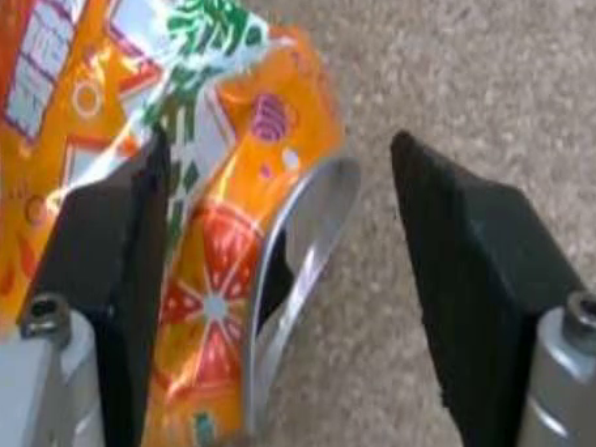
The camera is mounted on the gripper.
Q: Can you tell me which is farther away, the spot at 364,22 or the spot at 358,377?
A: spot at 364,22
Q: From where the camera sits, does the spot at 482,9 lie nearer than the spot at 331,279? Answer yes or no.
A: no
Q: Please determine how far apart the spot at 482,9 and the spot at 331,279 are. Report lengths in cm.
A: 8.4
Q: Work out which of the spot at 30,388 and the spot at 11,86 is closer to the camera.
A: spot at 30,388
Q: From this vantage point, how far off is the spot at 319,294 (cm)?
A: 17.1
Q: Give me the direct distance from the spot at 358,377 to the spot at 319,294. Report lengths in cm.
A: 1.9
